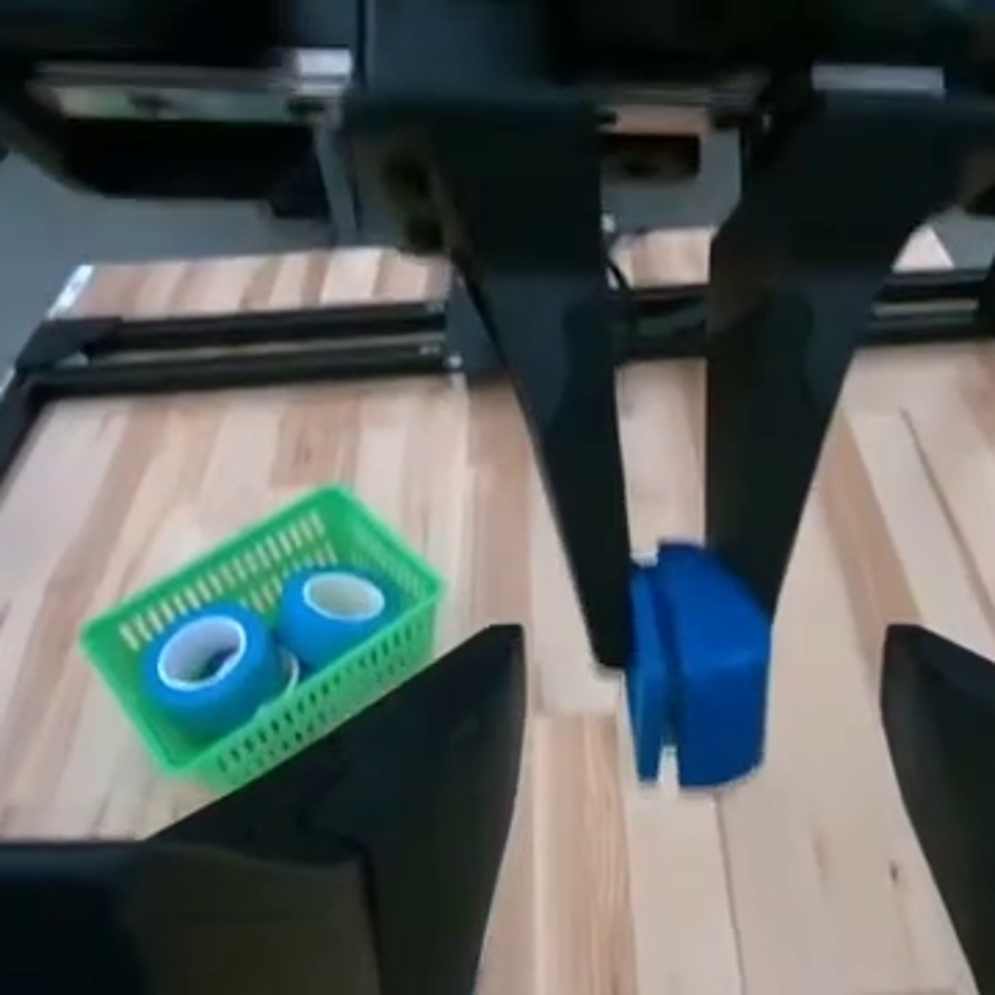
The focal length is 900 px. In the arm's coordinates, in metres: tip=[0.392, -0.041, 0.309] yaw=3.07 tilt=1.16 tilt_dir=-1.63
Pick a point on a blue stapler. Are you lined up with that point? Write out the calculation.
Blue stapler: pixel (695, 664)
Going straight down, the gripper lands at: (710, 662)
Gap right in the image: about -0.003 m
Gap up in the image: about -0.005 m
Image right, in the arm's axes = (cos(yaw), sin(yaw)) = (cos(3.07), sin(3.07)) = (-0.997, 0.072)
Image up, in the arm's axes = (-sin(yaw), cos(yaw)) = (-0.072, -0.997)
Move = gap right * image right + gap up * image up = -0.003 * (-0.997, 0.072) + (-0.005) * (-0.072, -0.997) = (0.003, 0.005) m
Target = tip + move = (0.392, -0.041) + (0.003, 0.005) = (0.395, -0.036) m
Length of the move = sqrt(0.003^2 + 0.005^2) = 0.006 m
Lined up (within 0.02 m)? 0.006 < 0.02, so yes
